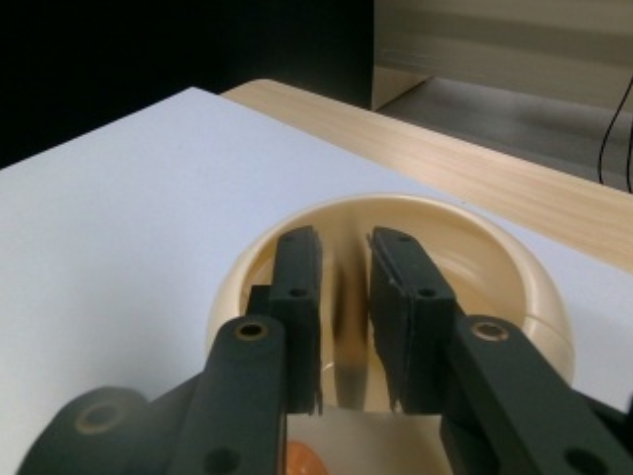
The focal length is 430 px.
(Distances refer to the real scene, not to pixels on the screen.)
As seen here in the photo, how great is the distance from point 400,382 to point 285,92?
1.683 feet

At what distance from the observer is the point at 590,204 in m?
0.309

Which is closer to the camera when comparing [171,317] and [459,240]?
[459,240]

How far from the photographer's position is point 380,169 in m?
0.341

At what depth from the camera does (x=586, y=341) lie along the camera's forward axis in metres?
0.205

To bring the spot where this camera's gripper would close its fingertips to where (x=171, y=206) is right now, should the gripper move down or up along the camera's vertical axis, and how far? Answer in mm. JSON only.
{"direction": "up", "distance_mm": 31}

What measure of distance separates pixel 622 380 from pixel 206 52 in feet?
2.833

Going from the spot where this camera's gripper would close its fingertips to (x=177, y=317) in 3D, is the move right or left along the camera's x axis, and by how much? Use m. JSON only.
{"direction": "left", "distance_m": 0.088}

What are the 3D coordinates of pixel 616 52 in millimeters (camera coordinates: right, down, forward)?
(749, -463, 1083)

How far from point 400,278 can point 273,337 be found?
0.093 ft

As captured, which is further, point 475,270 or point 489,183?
point 489,183

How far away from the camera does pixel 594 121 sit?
58.37 inches

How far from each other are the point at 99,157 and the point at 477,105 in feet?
5.283

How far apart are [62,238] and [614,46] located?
1.294 meters

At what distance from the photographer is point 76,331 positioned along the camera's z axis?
0.252 m

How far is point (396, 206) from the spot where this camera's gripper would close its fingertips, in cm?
4.5

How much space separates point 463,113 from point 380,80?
1.158 feet

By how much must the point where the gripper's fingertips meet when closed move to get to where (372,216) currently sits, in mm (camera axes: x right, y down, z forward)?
(13, -13, 37)

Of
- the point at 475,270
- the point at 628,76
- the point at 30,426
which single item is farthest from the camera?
the point at 628,76

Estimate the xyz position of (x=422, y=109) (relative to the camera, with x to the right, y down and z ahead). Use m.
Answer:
(0.431, -0.522, 1.762)

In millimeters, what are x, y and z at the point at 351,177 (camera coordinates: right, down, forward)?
(27, -47, 338)

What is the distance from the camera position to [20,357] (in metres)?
0.242

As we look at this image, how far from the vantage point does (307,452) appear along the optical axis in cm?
9.1

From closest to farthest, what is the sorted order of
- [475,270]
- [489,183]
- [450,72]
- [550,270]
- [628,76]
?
[475,270], [550,270], [489,183], [628,76], [450,72]

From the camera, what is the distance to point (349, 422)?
90mm

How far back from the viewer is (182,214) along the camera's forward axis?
1.082ft

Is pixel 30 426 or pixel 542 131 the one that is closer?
pixel 30 426
